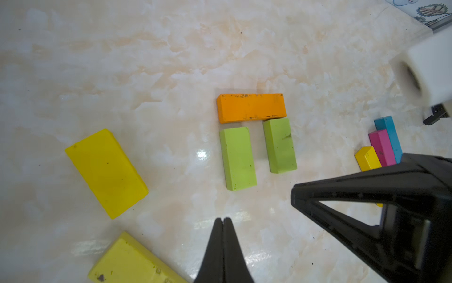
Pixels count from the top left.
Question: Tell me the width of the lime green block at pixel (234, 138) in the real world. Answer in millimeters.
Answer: 32 mm

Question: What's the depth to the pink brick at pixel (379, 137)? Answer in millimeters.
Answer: 270 mm

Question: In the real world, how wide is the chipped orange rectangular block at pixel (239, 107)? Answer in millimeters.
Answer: 28 mm

